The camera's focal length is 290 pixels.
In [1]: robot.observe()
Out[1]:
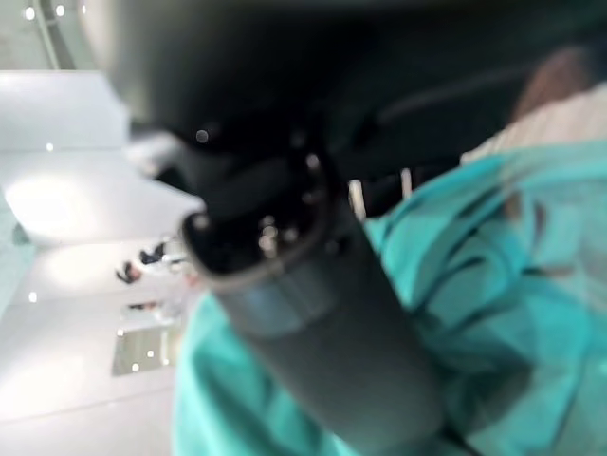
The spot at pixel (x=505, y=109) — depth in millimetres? 67
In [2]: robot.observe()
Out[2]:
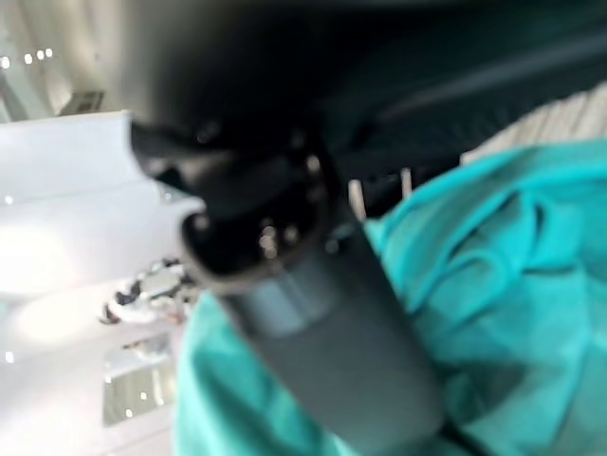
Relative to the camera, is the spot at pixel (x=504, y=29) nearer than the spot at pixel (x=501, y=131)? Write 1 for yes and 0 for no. 1
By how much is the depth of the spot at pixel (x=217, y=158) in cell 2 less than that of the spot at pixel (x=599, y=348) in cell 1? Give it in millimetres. 37
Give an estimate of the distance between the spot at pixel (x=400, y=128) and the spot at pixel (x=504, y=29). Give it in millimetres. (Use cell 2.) 24
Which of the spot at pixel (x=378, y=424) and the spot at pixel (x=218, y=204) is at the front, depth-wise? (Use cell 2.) spot at pixel (x=218, y=204)
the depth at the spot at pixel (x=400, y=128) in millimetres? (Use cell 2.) 67
